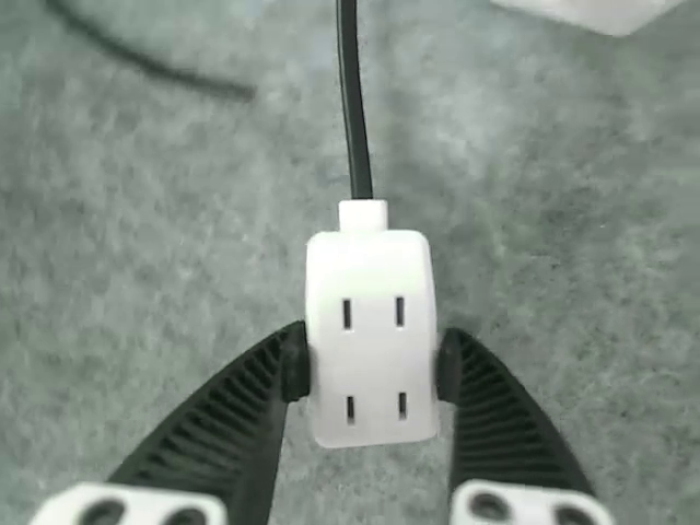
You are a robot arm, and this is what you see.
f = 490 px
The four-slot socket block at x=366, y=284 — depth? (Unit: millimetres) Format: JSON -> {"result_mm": 119}
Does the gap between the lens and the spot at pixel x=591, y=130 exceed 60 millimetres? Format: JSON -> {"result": true}
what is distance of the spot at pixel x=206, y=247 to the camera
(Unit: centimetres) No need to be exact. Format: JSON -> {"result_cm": 15}
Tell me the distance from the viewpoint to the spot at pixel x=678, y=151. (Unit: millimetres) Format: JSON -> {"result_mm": 136}
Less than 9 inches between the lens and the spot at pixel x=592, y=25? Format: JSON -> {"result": true}
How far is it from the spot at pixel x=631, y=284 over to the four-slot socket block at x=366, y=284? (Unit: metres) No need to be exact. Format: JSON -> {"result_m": 0.08}
